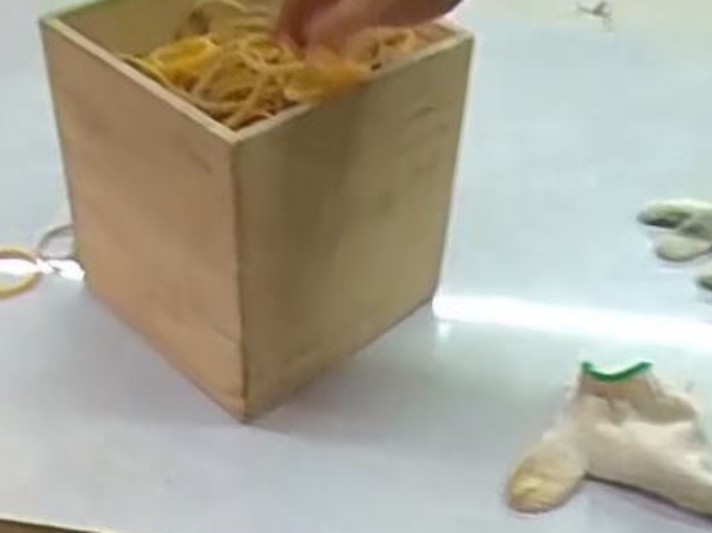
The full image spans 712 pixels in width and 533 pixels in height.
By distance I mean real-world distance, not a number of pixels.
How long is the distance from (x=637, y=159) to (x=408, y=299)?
17.09 inches

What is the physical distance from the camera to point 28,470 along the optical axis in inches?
26.29

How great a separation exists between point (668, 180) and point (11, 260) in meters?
0.721

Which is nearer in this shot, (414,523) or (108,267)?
(414,523)

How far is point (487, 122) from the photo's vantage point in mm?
1014

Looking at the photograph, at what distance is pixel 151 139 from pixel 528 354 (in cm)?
47.6

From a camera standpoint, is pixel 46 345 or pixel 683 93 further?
pixel 683 93

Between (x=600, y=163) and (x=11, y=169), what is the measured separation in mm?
644

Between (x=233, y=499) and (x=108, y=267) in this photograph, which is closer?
(x=233, y=499)

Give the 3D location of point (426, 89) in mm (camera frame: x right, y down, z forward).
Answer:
(45, -114, 648)

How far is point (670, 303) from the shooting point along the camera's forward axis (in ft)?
2.913

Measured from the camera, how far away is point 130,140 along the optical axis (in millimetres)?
641

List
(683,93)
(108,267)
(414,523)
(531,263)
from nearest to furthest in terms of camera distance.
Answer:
(414,523)
(108,267)
(683,93)
(531,263)

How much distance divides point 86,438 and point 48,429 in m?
0.030

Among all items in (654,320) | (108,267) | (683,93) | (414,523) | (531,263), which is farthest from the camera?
(531,263)

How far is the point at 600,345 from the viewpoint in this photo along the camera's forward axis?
931 millimetres

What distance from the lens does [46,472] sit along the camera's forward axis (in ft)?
2.190

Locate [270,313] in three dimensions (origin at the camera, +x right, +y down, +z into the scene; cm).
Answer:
(-5.7, 3.1, 66.4)

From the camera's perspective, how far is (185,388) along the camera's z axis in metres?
0.727

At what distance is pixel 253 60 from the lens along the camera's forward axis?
2.150 feet

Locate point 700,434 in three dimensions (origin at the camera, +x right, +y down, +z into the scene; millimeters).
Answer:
(233, 114, 696)

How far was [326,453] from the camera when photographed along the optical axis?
0.684 meters

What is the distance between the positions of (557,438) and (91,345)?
0.348 metres
